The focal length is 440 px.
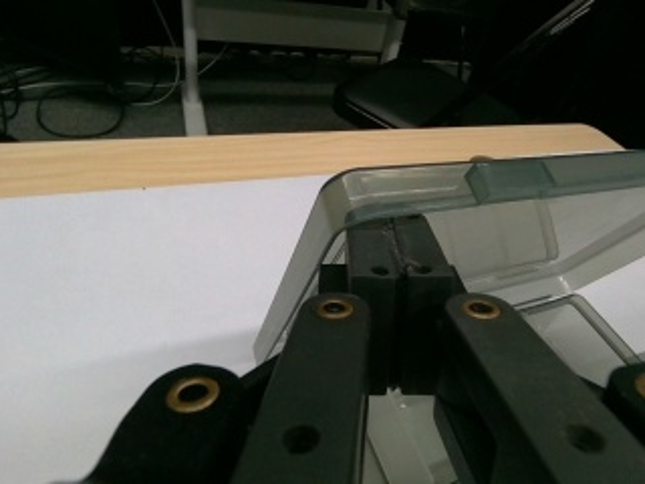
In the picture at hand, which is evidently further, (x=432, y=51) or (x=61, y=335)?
(x=432, y=51)

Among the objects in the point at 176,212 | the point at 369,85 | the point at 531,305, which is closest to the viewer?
the point at 531,305

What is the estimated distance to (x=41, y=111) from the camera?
4.775 ft

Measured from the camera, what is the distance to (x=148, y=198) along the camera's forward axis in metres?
0.318

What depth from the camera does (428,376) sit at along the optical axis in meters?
0.080

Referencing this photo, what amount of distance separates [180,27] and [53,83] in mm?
482

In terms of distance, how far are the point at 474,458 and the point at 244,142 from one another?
0.397 meters

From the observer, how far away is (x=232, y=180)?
381 mm

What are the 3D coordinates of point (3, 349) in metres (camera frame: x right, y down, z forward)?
(-0.156, 0.053, 0.223)

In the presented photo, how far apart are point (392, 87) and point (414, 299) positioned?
104.4 centimetres

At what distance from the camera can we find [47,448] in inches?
7.68

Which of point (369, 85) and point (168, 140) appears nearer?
point (168, 140)

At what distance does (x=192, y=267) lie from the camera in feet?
0.919

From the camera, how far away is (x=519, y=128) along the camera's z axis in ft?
1.812

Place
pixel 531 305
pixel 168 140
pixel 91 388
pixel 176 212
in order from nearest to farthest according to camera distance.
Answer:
pixel 91 388
pixel 531 305
pixel 176 212
pixel 168 140

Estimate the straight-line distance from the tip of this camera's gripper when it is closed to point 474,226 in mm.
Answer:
38

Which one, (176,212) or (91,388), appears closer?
(91,388)

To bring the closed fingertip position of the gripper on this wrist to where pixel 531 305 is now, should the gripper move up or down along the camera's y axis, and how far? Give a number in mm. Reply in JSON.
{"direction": "down", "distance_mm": 30}

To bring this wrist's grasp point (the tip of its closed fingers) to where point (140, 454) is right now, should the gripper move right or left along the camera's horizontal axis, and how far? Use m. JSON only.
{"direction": "left", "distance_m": 0.038}

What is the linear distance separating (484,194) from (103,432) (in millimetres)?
198

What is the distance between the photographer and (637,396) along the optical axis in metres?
0.051

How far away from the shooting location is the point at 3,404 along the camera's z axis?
0.205 meters

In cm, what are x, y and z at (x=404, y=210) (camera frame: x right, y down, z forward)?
(1.7, -0.7, 9.0)

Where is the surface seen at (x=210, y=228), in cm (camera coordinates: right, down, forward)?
(-7.6, -0.9, 30.6)

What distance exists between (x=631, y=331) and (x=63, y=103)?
5.598 ft

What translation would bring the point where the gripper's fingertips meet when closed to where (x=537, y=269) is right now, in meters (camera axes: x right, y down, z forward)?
(0.091, 0.007, 0.103)
